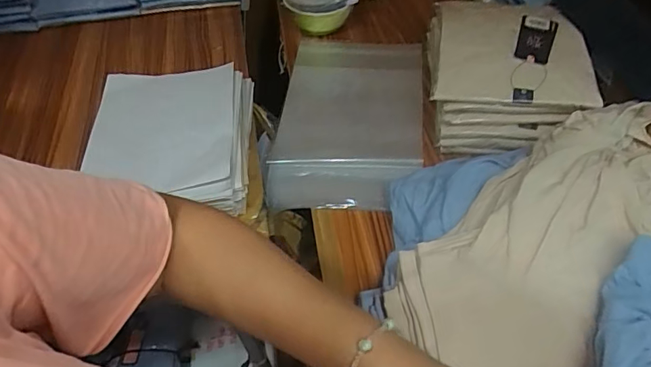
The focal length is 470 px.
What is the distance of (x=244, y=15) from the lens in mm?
1070

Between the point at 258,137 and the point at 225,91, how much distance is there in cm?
13.0

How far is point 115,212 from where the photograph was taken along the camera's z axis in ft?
0.934

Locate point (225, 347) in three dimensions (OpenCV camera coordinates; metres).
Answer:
(-0.294, 0.480, 1.389)

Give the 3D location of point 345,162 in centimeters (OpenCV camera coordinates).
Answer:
(3.0, -3.1, 70.4)

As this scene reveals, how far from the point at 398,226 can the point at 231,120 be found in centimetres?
28.2

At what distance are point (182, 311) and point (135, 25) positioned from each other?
0.794m

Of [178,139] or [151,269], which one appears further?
[178,139]

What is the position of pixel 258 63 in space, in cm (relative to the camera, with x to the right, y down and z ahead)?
(-15.2, -27.1, 107.0)

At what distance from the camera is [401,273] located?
513 mm

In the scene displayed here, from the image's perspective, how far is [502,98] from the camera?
2.076 ft

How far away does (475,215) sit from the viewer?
0.517 metres

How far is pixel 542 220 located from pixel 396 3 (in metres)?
0.682

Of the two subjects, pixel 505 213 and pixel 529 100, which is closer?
pixel 505 213

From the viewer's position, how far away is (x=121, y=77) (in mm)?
767

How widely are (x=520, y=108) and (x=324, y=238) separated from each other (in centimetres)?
32.0

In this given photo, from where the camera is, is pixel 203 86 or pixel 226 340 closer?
pixel 203 86

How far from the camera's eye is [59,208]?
24.7 cm

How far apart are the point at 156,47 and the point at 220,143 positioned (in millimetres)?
515

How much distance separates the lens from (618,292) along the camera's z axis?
431mm

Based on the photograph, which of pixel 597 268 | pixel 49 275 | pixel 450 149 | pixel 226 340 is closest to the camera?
pixel 49 275

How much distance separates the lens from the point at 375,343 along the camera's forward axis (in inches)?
10.37

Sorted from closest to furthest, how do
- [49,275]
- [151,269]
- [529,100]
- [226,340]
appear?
[49,275]
[151,269]
[529,100]
[226,340]
